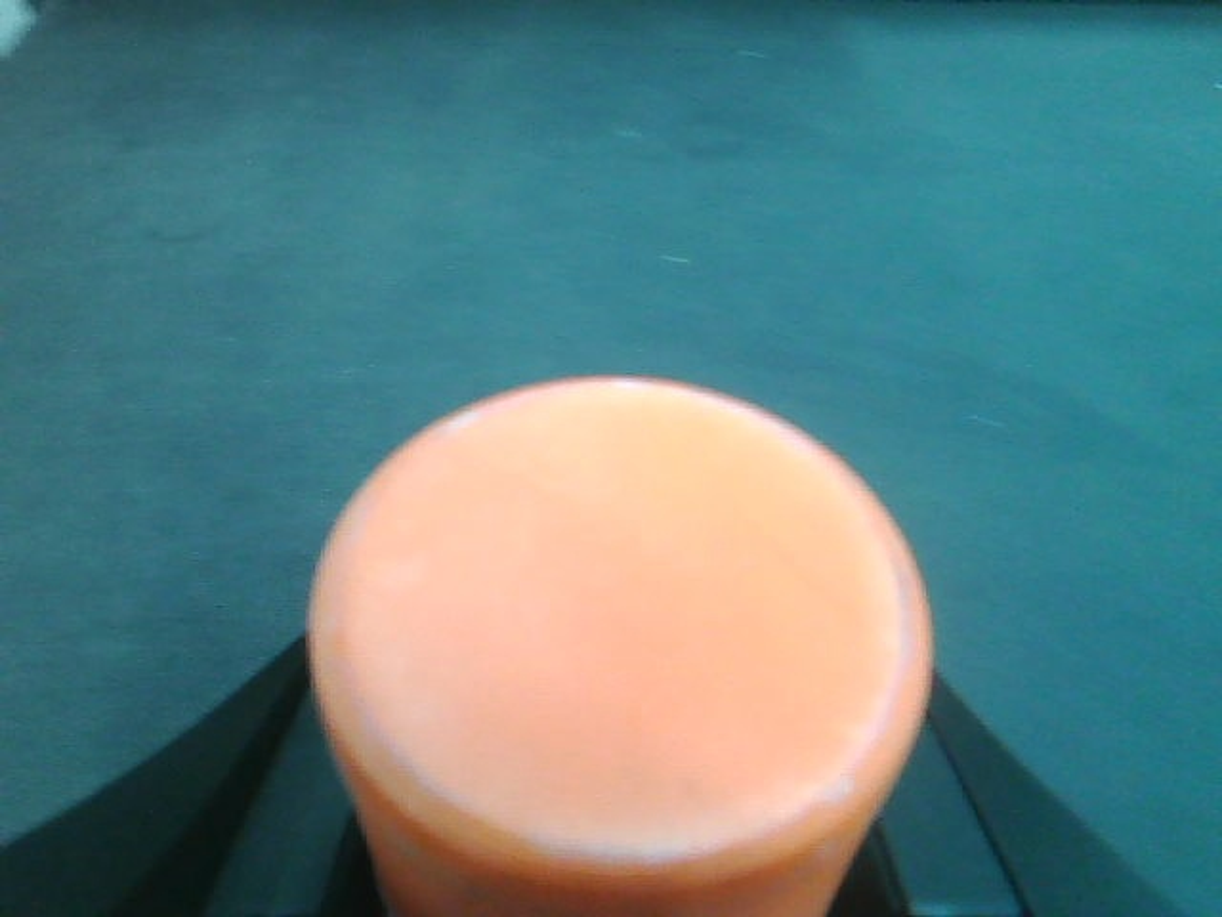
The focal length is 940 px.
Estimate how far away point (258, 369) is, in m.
0.442
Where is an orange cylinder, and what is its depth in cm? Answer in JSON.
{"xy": [621, 648], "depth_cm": 7.3}
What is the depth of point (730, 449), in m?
0.089
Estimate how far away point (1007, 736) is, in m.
0.313
